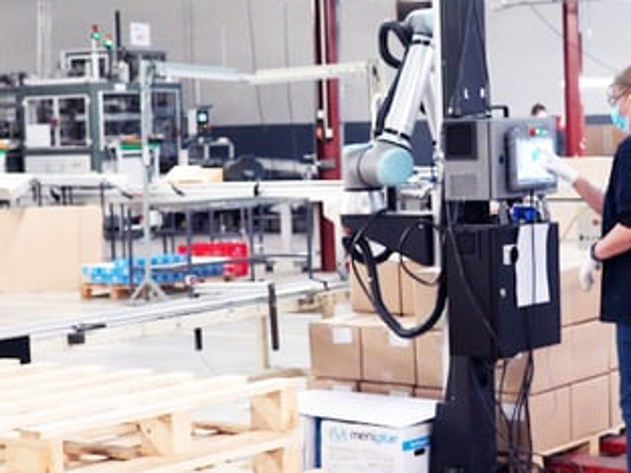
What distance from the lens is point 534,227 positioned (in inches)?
262

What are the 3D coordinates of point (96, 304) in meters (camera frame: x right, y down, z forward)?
(-1.54, 0.48, 11.23)

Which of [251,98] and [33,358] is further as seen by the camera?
[251,98]

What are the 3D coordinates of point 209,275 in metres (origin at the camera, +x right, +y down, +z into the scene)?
(-0.82, 0.30, 12.41)

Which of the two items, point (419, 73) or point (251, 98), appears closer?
point (419, 73)

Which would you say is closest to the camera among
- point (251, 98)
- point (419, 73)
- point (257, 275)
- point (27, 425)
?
point (27, 425)

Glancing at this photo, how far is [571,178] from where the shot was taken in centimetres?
650

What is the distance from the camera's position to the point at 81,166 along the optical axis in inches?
816

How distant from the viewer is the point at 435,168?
6.87m

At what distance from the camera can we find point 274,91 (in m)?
26.2

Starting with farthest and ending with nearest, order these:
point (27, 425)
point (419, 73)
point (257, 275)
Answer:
1. point (257, 275)
2. point (419, 73)
3. point (27, 425)

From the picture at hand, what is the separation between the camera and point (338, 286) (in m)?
9.12

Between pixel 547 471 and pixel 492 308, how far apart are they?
1056 mm

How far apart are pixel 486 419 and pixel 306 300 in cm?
231

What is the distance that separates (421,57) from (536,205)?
788 millimetres

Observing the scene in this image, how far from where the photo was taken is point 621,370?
242 inches

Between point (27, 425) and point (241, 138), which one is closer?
point (27, 425)

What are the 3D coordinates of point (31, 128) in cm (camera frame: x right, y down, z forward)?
(-373, -142, 2093)

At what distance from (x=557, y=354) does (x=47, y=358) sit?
2.46 meters

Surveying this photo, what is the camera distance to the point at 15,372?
5.57 metres

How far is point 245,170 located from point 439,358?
519 inches

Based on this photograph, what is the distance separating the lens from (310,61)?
83.4 feet

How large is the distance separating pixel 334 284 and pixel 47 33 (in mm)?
18011
